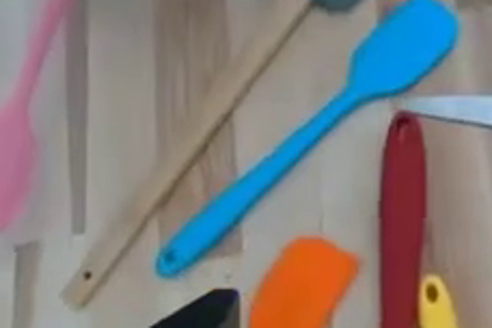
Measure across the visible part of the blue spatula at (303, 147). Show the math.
True span ≈ 20.4 cm
Opposite edges: (176, 275), (445, 6)
Span in pixels = √((445 − 176)² + (275 − 6)²) = 380 px
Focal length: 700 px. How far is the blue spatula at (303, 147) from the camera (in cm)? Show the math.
Distance = focal length × true span ÷ span in pixels = 700 × 20.4 ÷ 380 = 37.6 cm
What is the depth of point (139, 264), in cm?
37.6
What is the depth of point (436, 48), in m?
0.37
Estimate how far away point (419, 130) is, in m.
0.35
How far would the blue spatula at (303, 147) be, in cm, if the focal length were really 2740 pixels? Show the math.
Distance = focal length × true span ÷ span in pixels = 2740 × 20.4 ÷ 380 = 147.1 cm
